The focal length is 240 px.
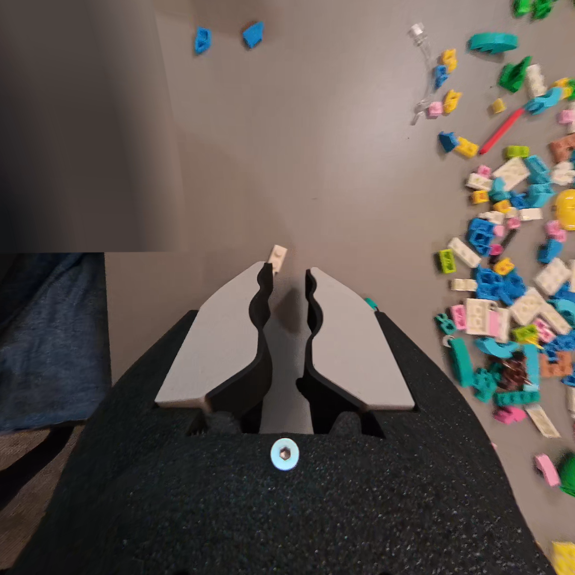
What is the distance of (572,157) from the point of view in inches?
7.16

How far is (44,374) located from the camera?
0.229 metres

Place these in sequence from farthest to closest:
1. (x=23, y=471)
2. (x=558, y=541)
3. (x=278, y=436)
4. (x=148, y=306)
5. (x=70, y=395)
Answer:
(x=23, y=471), (x=70, y=395), (x=558, y=541), (x=148, y=306), (x=278, y=436)

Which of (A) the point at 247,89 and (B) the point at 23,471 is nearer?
(A) the point at 247,89

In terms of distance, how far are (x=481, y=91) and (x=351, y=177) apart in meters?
0.123

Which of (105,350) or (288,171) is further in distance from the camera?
(105,350)

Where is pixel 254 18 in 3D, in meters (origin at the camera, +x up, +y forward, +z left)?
(0.178, 0.160, 0.022)

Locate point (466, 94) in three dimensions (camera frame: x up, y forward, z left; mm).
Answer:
(142, 177, -132)

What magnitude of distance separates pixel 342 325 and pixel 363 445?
4.2 centimetres

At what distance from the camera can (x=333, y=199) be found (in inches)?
6.35

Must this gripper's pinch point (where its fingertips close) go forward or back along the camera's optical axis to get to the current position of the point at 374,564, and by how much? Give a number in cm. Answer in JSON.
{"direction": "back", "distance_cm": 10.6}

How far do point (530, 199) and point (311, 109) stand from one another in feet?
0.559

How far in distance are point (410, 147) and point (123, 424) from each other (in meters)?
0.213

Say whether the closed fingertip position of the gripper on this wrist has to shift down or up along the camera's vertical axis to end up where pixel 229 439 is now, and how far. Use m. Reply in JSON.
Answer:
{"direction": "down", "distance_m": 0.042}

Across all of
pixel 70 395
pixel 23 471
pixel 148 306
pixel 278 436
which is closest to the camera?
pixel 278 436

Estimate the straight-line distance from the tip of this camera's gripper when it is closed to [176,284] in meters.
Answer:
0.068

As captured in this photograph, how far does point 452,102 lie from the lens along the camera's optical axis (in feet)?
0.555

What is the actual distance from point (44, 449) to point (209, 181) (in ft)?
1.637

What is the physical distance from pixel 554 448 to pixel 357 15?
336 millimetres

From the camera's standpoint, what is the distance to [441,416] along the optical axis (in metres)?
0.060

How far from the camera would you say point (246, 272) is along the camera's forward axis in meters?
0.117

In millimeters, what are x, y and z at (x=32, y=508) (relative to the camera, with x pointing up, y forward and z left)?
(-681, 742, 784)

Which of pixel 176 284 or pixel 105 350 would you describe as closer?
pixel 176 284

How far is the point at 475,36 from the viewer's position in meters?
0.175

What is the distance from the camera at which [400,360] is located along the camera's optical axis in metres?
0.074

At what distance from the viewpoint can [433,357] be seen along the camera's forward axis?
164mm

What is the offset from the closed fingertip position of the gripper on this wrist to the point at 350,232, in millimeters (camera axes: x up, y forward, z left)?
(27, 18, -42)
